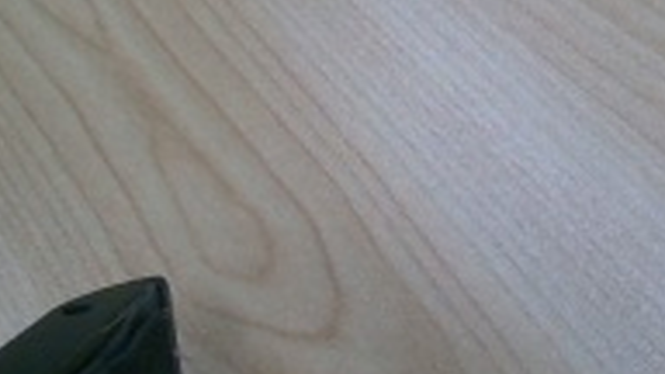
Q: I'd like the distance from the camera to the spot at pixel (39,150). No need to be exact.
A: The camera is separated from the spot at pixel (39,150) by 0.13 m.
Q: What's the camera depth reading for the spot at pixel (188,178)? No need to be exact.
A: In this image, the depth of the spot at pixel (188,178) is roughly 0.12 m.
Q: quick q: the spot at pixel (129,8) farther from cam than the spot at pixel (542,303)? Return a boolean.
A: True
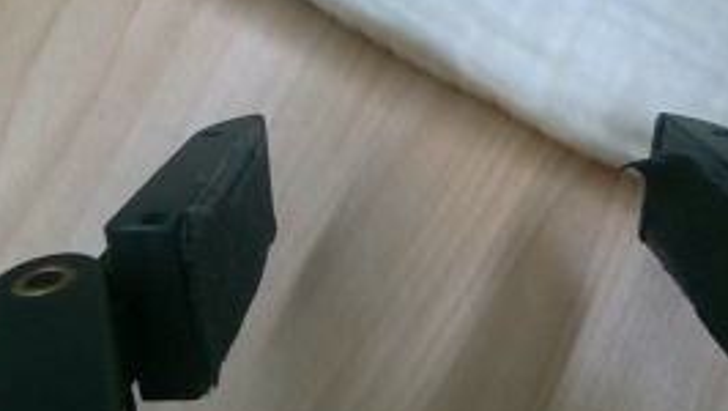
Q: I'd like the distance from the camera to the spot at pixel (381,173). No need to be exact.
A: The camera is separated from the spot at pixel (381,173) by 0.13 m.
Q: What's the camera depth reading for the spot at pixel (718,17)? No need to be exact.
A: In this image, the depth of the spot at pixel (718,17) is roughly 0.12 m.
Q: quick q: the spot at pixel (622,280) farther from cam than the spot at pixel (228,332)? Return a boolean.
A: True
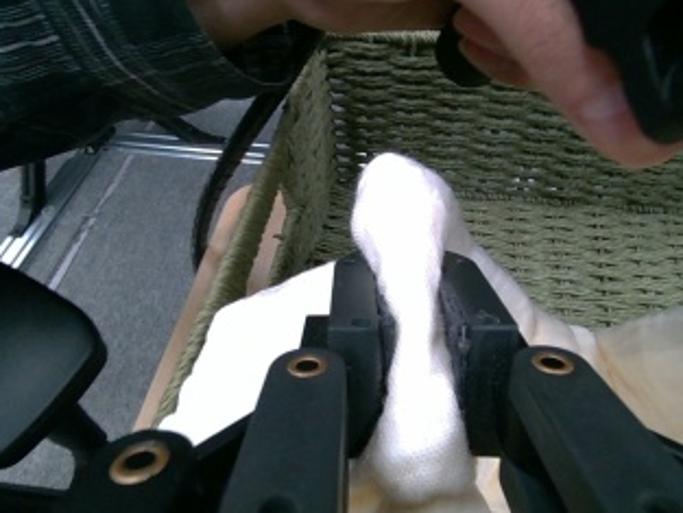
Q: I'd like the distance from the camera to the spot at pixel (537,116). No need to be exact.
A: The camera is separated from the spot at pixel (537,116) by 0.28 m.
Q: What's the camera depth reading for the spot at pixel (546,171)? No need to be exact.
A: In this image, the depth of the spot at pixel (546,171) is roughly 0.31 m.
Q: quick q: the spot at pixel (369,110) farther from cam than the spot at pixel (417,452)? Return a boolean.
A: True
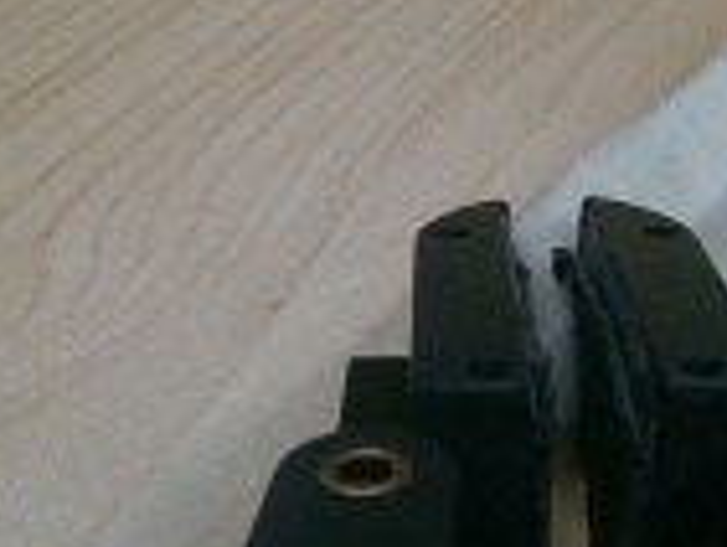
Q: I'd like the distance from the camera to the spot at pixel (492,167). No need to be exact.
A: The camera is separated from the spot at pixel (492,167) by 0.19 m.
Q: What's the camera depth reading for the spot at pixel (7,43)? No need to be exact.
A: In this image, the depth of the spot at pixel (7,43) is roughly 0.20 m.
Q: quick q: the spot at pixel (105,446) farther from cam than the spot at pixel (239,59)? Return a boolean.
A: False
